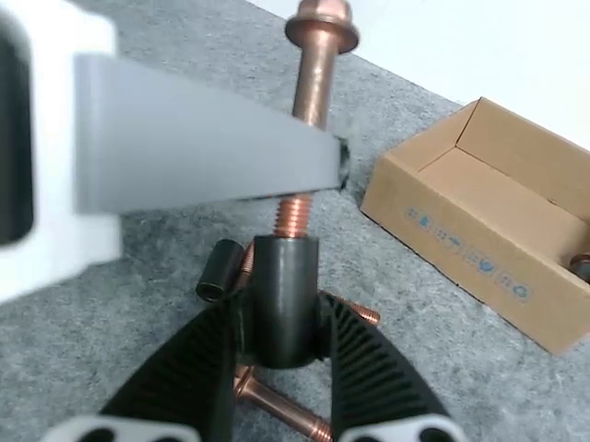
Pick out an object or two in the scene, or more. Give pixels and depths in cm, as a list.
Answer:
- loose sleeve (217, 273): 22.8 cm
- spare bolt (276, 405): 18.8 cm

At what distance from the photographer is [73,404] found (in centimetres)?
18.1

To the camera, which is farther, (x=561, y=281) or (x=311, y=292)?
(x=561, y=281)

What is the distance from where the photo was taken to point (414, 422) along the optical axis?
0.243ft

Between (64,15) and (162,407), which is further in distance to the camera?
(162,407)

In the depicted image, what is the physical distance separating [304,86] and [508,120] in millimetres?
281

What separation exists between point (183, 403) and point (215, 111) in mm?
54

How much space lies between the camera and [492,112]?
0.346 m

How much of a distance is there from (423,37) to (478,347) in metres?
0.344

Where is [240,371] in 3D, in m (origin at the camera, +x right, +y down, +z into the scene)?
(-0.030, 0.069, 0.191)

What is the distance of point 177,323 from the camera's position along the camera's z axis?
8.52 inches

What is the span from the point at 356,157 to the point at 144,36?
27.6 centimetres

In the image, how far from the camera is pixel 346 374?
0.300 feet

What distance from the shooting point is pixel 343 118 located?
0.394 m

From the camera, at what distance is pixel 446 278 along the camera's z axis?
26.9 centimetres

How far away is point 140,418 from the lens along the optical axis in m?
0.073

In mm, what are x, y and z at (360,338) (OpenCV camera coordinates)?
(14, 29, 103)

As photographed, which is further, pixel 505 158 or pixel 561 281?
pixel 505 158
